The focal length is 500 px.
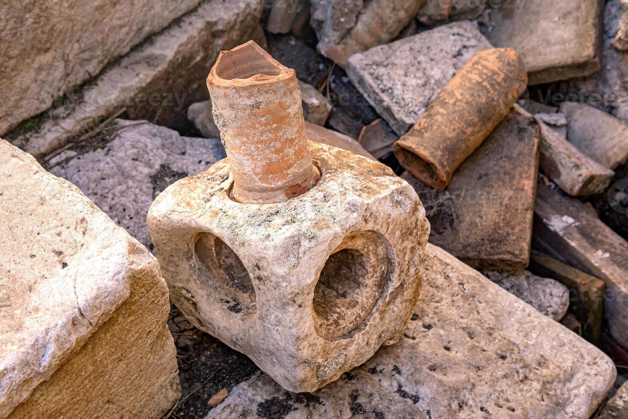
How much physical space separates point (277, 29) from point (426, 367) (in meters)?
2.84

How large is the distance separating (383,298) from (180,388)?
2.88 ft

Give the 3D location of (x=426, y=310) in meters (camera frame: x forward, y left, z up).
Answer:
(2.26, -0.51, -0.45)

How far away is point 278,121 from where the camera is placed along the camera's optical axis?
64.9 inches

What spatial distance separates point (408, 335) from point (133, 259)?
3.97ft

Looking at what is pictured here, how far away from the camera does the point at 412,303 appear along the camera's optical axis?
2078 mm

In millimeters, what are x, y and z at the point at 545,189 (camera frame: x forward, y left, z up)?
(3398, -1566, 137)

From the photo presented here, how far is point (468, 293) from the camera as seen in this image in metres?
2.32

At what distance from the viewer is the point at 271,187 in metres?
1.79

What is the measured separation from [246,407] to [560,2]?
368cm

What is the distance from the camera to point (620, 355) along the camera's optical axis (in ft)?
10.3

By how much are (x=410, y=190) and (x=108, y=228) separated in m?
1.04

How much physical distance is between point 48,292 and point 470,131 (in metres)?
2.51

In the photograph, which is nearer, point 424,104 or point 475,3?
point 424,104

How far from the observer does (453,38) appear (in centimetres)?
375

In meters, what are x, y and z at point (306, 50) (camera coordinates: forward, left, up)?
(4.02, 0.06, 1.27)

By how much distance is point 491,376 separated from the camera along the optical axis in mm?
2016

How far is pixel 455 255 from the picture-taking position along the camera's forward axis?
2.98m

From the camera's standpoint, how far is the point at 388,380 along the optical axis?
200 cm

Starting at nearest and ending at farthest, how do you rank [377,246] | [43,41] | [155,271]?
[155,271] → [377,246] → [43,41]

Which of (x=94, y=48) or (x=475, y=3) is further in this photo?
(x=475, y=3)

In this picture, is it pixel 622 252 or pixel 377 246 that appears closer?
pixel 377 246

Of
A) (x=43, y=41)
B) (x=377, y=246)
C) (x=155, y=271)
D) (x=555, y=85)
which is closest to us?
(x=155, y=271)
